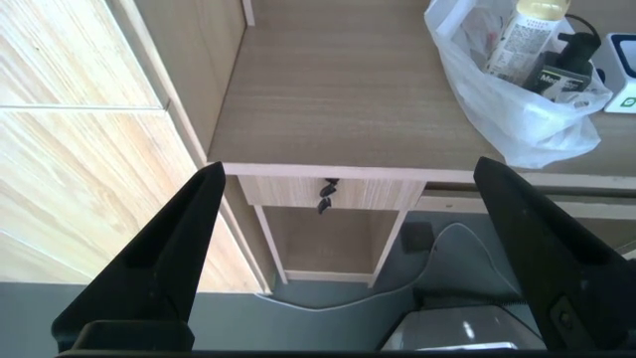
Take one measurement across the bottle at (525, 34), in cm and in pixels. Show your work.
Real size ≈ 5.7 cm
Edge pixels: (507, 25), (544, 45)
Size in the image = √((544 - 507)² + (45 - 25)²) = 42 px
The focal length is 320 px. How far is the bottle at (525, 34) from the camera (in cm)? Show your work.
Depth = focal length × real size / size in the image = 320 × 5.7 / 42 = 43.4 cm
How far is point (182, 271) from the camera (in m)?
0.093
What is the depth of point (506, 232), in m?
0.107
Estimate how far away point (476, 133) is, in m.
0.454
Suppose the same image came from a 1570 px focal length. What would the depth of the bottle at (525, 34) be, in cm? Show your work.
Depth = focal length × real size / size in the image = 1570 × 5.7 / 42 = 213.1 cm
